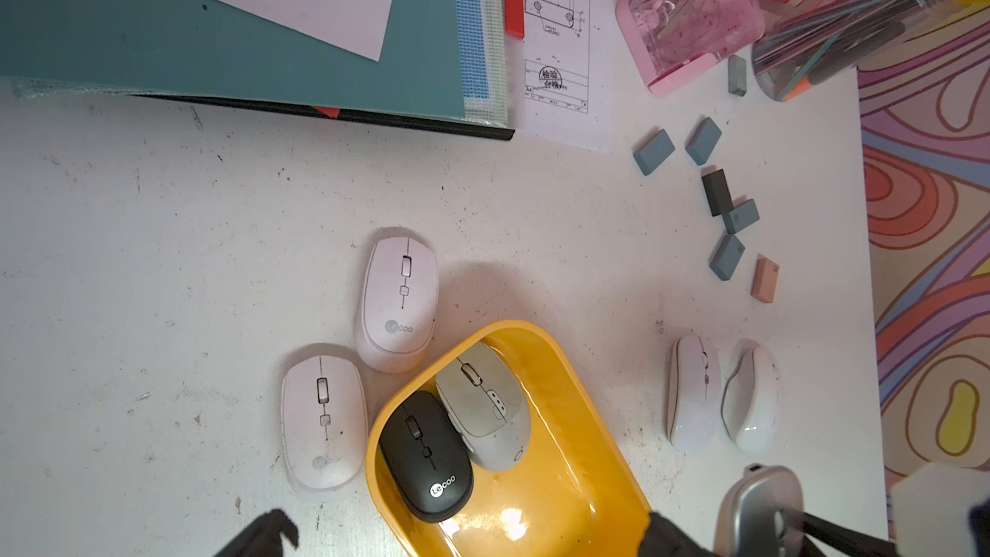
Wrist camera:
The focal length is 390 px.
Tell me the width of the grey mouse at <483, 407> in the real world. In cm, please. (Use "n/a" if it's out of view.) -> 6.0 cm.
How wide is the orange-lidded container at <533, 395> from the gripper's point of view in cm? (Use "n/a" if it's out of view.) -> n/a
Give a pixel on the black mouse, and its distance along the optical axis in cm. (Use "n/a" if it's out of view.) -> <424, 459>, 29.7 cm
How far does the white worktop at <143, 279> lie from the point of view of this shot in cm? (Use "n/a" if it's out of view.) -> 26.4 cm.
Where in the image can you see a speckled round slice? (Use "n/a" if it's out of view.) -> n/a
